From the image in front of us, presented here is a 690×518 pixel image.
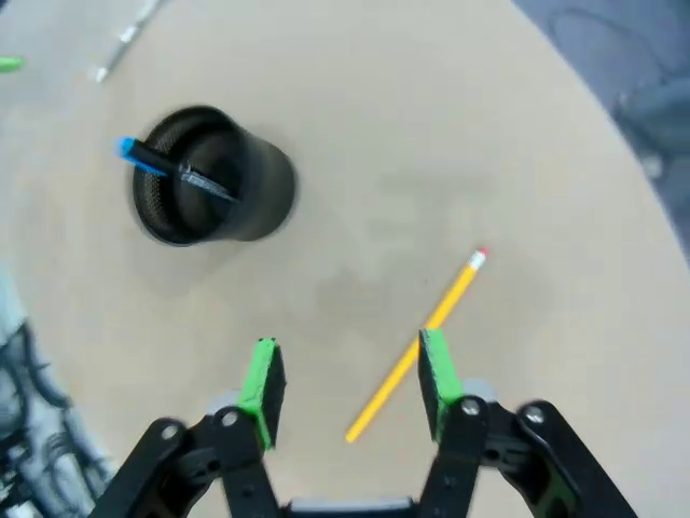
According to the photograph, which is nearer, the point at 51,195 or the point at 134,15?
the point at 134,15

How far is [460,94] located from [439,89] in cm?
1.7

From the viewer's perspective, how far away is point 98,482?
0.518 m

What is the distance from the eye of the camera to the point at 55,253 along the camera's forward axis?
13.08 inches

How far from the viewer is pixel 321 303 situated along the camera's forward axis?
0.974ft

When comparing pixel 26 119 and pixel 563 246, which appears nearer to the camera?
pixel 563 246

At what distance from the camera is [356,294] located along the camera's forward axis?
0.293m

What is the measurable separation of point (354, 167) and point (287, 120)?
0.216 ft

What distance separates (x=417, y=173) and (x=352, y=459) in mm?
239

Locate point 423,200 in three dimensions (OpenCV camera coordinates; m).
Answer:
(0.056, -0.049, 0.280)

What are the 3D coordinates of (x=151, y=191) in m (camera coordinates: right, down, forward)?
(-0.121, -0.047, 0.221)

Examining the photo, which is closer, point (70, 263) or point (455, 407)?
point (455, 407)

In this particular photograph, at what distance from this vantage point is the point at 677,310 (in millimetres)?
255

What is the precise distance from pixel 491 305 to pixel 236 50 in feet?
0.965

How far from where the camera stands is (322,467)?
311 mm

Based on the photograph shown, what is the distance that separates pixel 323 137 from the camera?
286 millimetres

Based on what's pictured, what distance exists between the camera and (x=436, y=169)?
27.6cm
